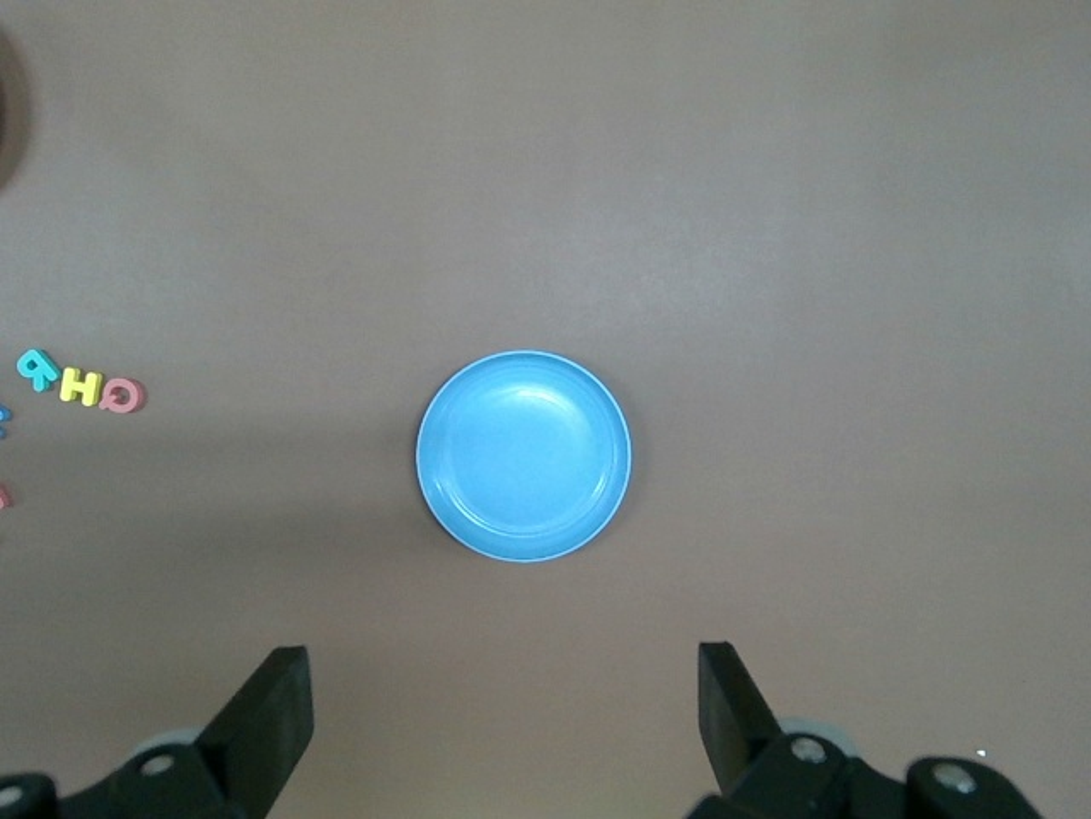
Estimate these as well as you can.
Please work out how wide the blue plate is. Tell me briefly. The breadth of the blue plate is about 19.8 cm.
